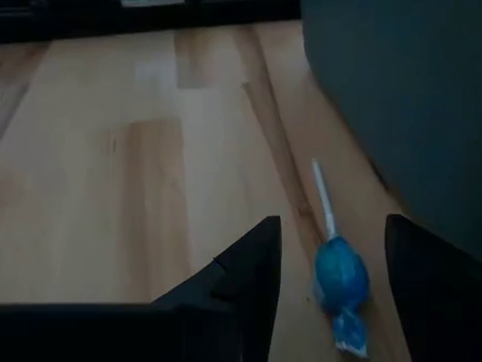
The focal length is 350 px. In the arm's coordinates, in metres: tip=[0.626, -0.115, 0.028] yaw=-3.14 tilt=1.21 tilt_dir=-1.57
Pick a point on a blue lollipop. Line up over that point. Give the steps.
Blue lollipop: pixel (339, 284)
Going straight down, the gripper lands at: (321, 266)
Error right in the picture ≈ 0.005 m
Error up in the picture ≈ -0.007 m
Picture right, in the arm's axes = (cos(yaw), sin(yaw)) = (cos(-3.14), sin(-3.14)) = (-1.000, -0.002)
Picture up, in the arm's axes = (-sin(yaw), cos(yaw)) = (0.002, -1.000)
Move = error right * picture right + error up * picture up = 0.005 * (-1.000, -0.002) + (-0.007) * (0.002, -1.000) = (-0.005, 0.007) m
Target = tip + move = (0.626, -0.115) + (-0.005, 0.007) = (0.621, -0.108) m
Length of the move = sqrt((-0.005)^2 + 0.007^2) = 0.009 m
Lined up before the move (within 0.02 m)? 0.009 < 0.02, so yes
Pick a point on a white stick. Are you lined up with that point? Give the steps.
White stick: pixel (333, 233)
Going straight down, the gripper lands at: (321, 266)
Error right in the picture ≈ 0.006 m
Error up in the picture ≈ 0.021 m
Picture right, in the arm's axes = (cos(yaw), sin(yaw)) = (cos(-3.14), sin(-3.14)) = (-1.000, -0.002)
Picture up, in the arm's axes = (-sin(yaw), cos(yaw)) = (0.002, -1.000)
Move = error right * picture right + error up * picture up = 0.006 * (-1.000, -0.002) + 0.021 * (0.002, -1.000) = (-0.006, -0.021) m
Target = tip + move = (0.626, -0.115) + (-0.006, -0.021) = (0.620, -0.136) m
Length of the move = sqrt((-0.006)^2 + (-0.021)^2) = 0.022 m
Lined up (within 0.02 m)? 0.022 >= 0.02, so no
